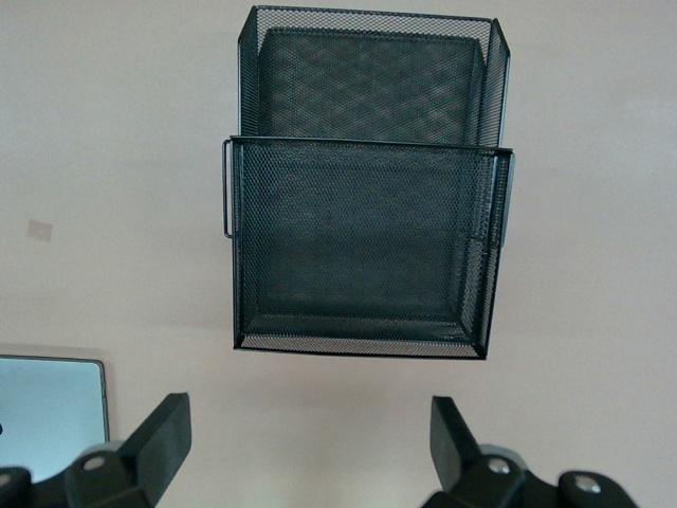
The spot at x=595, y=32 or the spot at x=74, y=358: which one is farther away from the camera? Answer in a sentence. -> When the spot at x=595, y=32 and the spot at x=74, y=358 are compared by camera distance, the farther is the spot at x=74, y=358.
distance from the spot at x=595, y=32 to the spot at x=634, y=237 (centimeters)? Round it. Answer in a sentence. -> The estimated distance from the spot at x=634, y=237 to the spot at x=595, y=32 is 26 cm.
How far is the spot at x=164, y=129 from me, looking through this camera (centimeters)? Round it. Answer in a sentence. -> From where the picture was taken, the spot at x=164, y=129 is about 50 cm away.
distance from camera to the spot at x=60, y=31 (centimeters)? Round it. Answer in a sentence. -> Looking through the camera, the spot at x=60, y=31 is about 48 cm away.
